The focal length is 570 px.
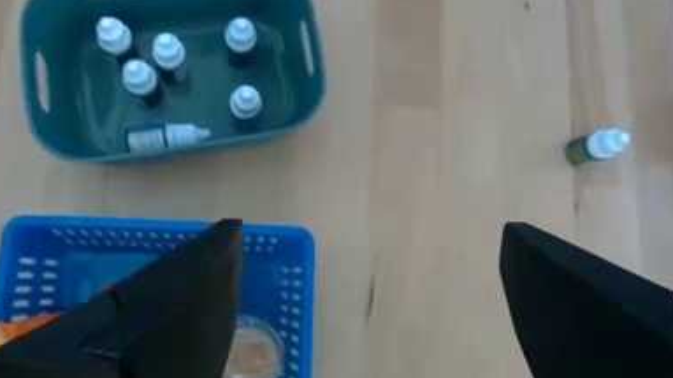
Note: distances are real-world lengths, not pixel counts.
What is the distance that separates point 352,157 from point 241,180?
72 millimetres

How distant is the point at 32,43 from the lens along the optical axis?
0.952 ft

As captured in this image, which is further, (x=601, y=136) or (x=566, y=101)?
(x=566, y=101)

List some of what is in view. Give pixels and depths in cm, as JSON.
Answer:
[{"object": "blue perforated plastic tray", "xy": [285, 308], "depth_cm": 32.3}, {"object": "grey-blue plastic tray", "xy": [60, 113], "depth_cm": 31.1}]

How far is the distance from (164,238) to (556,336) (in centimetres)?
24.6

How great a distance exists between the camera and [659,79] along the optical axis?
0.415 m

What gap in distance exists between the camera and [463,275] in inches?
14.43

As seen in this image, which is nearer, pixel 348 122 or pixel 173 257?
pixel 173 257

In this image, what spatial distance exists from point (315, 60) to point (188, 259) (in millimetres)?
245

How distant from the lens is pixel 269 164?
35.6 centimetres

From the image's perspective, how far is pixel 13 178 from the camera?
1.077 ft

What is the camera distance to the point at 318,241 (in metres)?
0.354

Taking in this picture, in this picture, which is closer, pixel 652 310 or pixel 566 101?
pixel 652 310

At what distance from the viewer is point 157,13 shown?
0.335 m

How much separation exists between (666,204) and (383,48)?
0.735 ft

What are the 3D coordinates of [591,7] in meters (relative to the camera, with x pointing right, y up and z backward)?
(0.187, 0.133, -0.414)

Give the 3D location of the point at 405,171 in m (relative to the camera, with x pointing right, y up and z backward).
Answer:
(0.044, 0.012, -0.370)

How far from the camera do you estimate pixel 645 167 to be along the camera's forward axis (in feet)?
1.318
